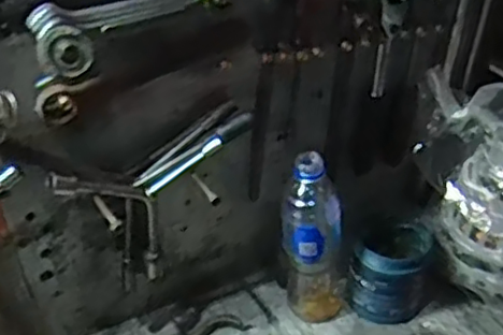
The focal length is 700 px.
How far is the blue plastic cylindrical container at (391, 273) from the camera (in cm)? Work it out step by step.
Edges: (393, 225), (393, 324)
Actual size ≈ 11.7 cm
Size in the image = 324 − 225 = 99 px
Depth = focal length × actual size ÷ size in the image = 700 × 11.7 ÷ 99 = 82.7 cm
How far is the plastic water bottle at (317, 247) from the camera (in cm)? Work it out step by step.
Edges: (307, 151), (316, 323)
Actual size ≈ 18.8 cm
Size in the image = √((316 − 307)² + (323 − 151)²) = 172 px
Depth = focal length × actual size ÷ size in the image = 700 × 18.8 ÷ 172 = 76.5 cm
